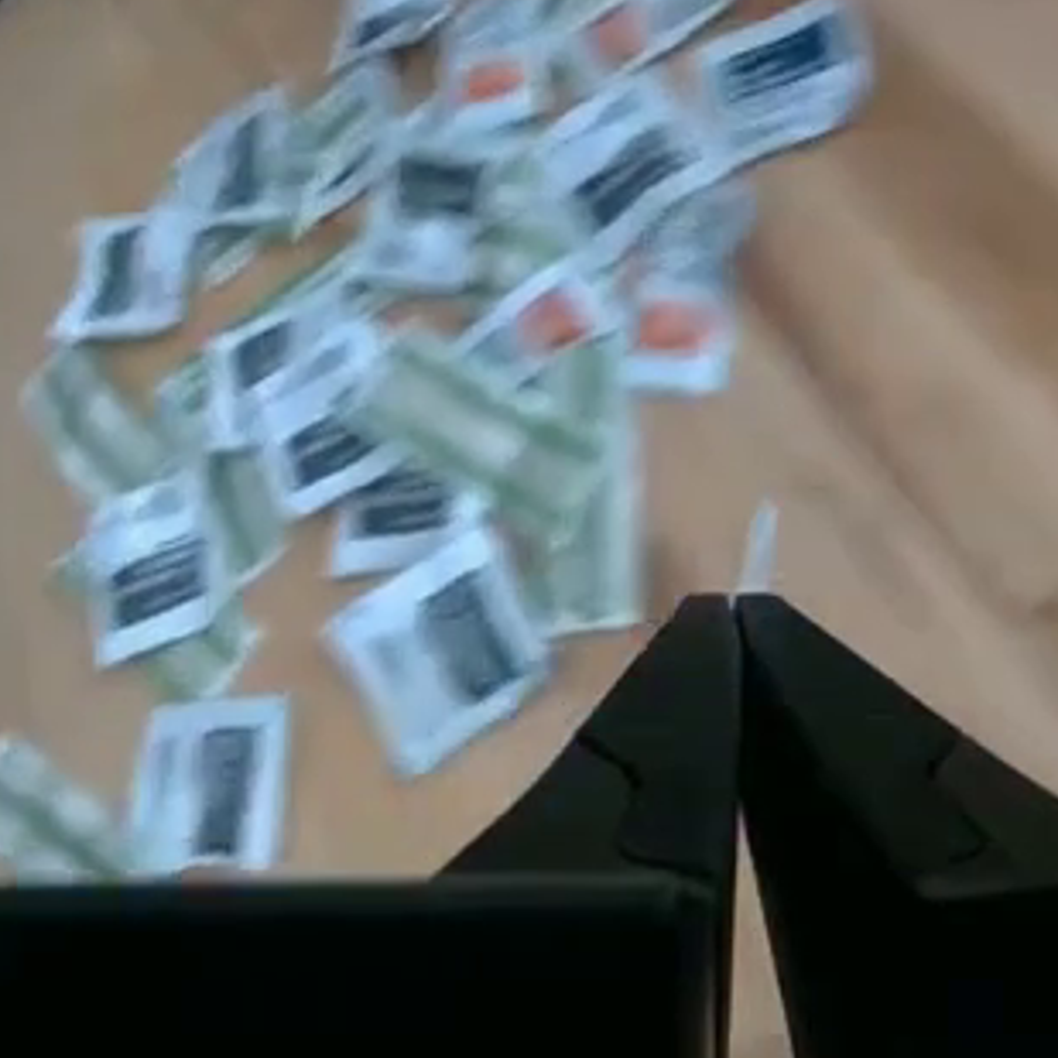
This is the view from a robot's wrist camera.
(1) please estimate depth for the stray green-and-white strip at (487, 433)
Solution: The stray green-and-white strip at (487, 433) sits 13.0 inches from the camera.
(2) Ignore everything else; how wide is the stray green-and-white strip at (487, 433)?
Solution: The stray green-and-white strip at (487, 433) measures 1.3 inches across.
